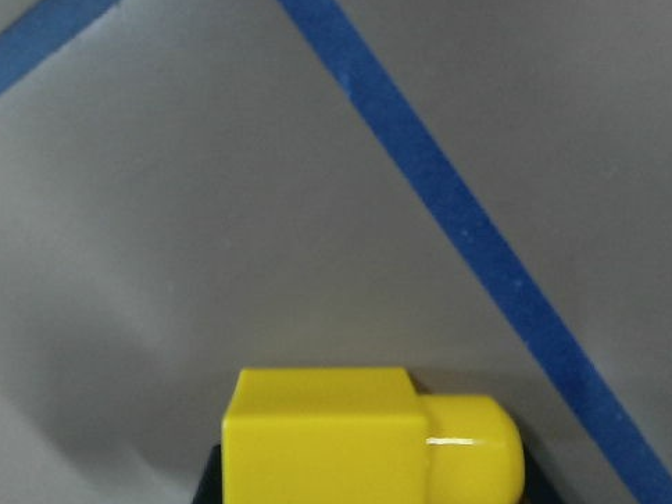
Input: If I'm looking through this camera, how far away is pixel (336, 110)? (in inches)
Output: around 5.5 inches
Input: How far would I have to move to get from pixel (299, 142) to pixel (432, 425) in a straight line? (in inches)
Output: around 2.6 inches
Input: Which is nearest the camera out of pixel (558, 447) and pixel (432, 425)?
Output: pixel (432, 425)
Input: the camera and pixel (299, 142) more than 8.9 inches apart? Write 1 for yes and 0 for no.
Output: 0
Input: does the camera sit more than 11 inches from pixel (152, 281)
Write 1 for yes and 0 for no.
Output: 0
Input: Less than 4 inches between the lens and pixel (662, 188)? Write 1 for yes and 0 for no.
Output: 0
